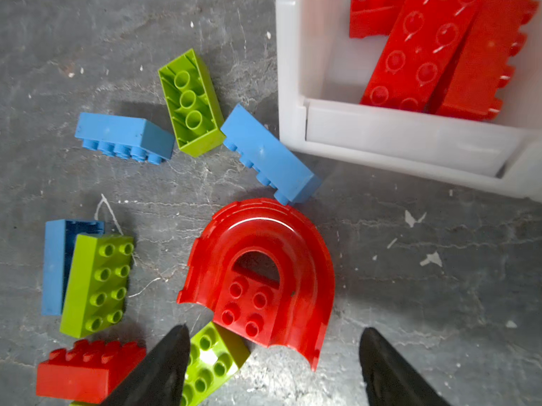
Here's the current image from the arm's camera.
- Please verify whether the lens is less than 7 centimeters from the containers located at x=391, y=137. Return a boolean.
- false
- Compute the depth of the point at x=64, y=111 in camera coordinates. Roughly is fine.
- 24 centimeters
- Depth of the point at x=269, y=354 from the viewer? Roughly is fine.
- 16 centimeters
- What distance is the point at x=10, y=29 from the camera at? Roughly is fine.
- 28 centimeters
